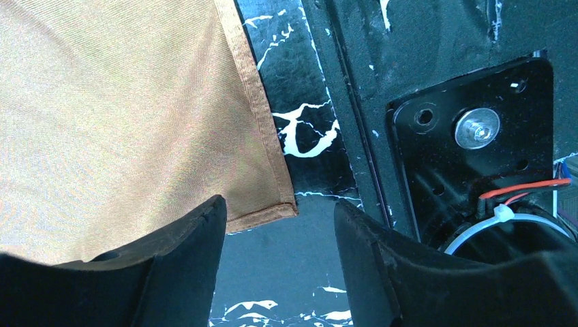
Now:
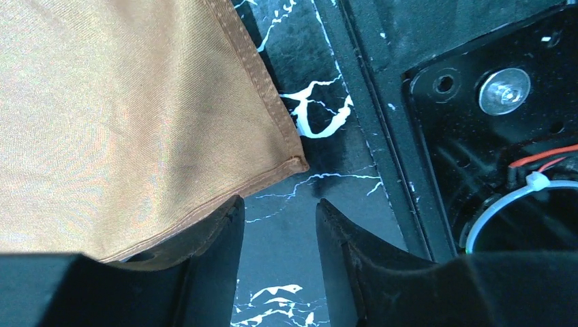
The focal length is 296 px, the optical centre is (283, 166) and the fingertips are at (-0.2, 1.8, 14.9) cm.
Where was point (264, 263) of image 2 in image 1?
[241, 277]
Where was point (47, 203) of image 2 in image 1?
[28, 215]
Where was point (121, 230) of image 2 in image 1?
[103, 247]
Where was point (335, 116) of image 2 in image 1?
[321, 138]
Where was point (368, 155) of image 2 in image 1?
[350, 177]
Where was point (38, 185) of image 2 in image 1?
[22, 195]
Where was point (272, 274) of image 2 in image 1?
[249, 288]
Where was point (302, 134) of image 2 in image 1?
[289, 152]
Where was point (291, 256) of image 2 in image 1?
[269, 271]
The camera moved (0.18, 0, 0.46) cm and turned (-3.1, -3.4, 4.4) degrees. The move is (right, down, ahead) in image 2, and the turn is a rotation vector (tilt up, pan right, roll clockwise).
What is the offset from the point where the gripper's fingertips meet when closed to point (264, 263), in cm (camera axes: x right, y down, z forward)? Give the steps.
In image 1: (241, 277)
Lens distortion: small
Without the rotation = (241, 277) rotated by (3.1, 3.4, -4.4) degrees = (267, 261)
Shift in x = 267 - 264 = 3 px, too small to triangulate
Estimated depth ≈ 18.0 cm
Right of the camera = (x - centre x) * depth / focal length = (264 - 283) * 18.0 / 296 = -1.2 cm
Down from the camera = (y - centre y) * depth / focal length = (263 - 166) * 18.0 / 296 = 5.9 cm
Offset = (right, down, depth) - fingertips = (-1.2, 5.9, 18.0) - (-0.2, 1.8, 14.9) = (-1.0, 4.1, 3.1) cm
Would closing now pinch that exact spot? no
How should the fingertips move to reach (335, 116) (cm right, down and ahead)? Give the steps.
In image 1: (321, 138)
Lens distortion: small
Without the rotation = (321, 138) rotated by (3.1, 3.4, -4.4) degrees = (336, 118)
Shift in y = 118 - 116 = 2 px, too small to triangulate
Estimated depth ≈ 13.6 cm
Right of the camera = (x - centre x) * depth / focal length = (335 - 283) * 13.6 / 296 = 2.4 cm
Down from the camera = (y - centre y) * depth / focal length = (116 - 166) * 13.6 / 296 = -2.3 cm
Offset = (right, down, depth) - fingertips = (2.4, -2.3, 13.6) - (-0.2, 1.8, 14.9) = (2.6, -4.1, -1.3) cm
Would closing now pinch that exact spot? no
